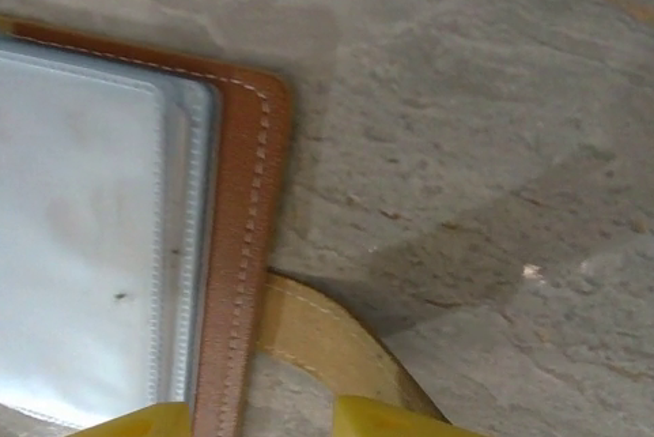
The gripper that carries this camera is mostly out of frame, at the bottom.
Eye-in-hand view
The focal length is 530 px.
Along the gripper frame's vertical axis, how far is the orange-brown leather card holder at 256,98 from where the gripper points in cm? up 5.2 cm
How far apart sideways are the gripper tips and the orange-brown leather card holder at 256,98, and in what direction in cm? left 0.1 cm
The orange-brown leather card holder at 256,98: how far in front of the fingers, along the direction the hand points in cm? 2.4 cm
